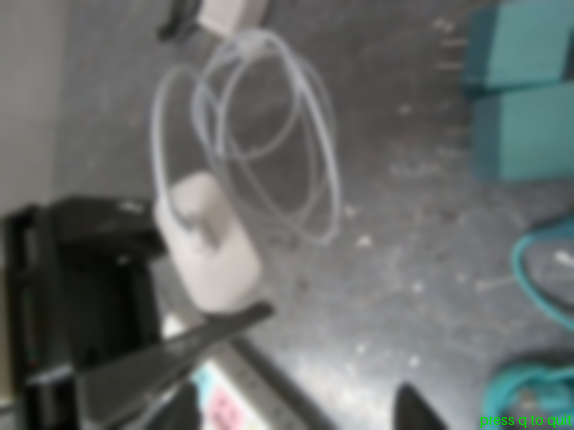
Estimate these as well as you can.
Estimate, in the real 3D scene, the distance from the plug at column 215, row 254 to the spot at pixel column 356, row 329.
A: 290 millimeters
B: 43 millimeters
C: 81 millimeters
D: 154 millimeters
D
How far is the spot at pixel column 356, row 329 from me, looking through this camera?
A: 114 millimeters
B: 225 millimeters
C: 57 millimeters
B
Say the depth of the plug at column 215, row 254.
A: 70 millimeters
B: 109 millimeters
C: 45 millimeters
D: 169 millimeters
B
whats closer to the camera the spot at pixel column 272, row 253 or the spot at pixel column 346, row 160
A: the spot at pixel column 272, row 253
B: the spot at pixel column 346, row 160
B
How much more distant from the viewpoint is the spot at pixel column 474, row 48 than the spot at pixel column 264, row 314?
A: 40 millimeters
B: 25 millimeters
B
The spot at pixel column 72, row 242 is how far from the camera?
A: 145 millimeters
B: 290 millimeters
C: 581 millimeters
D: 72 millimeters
A
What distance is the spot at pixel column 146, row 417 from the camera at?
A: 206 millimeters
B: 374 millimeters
B
